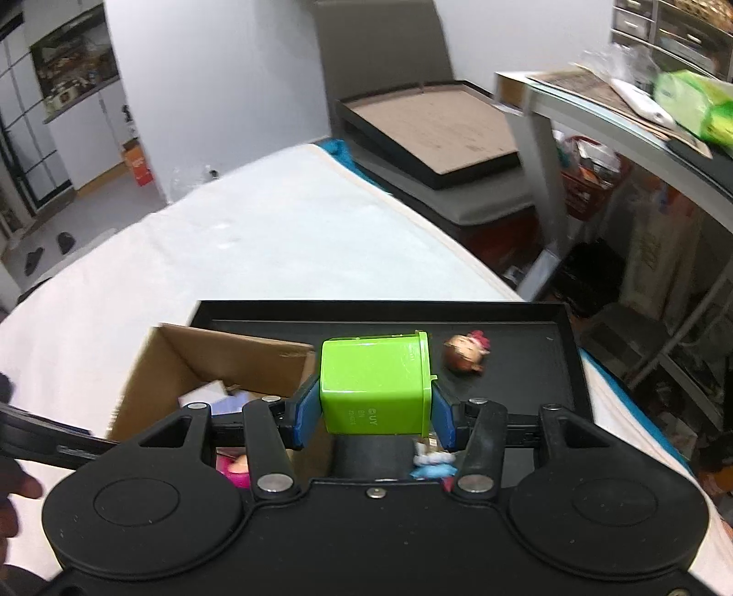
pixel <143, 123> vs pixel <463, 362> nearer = pixel <463, 362>
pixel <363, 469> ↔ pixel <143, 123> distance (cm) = 149.8
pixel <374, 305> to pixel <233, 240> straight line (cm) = 27.1
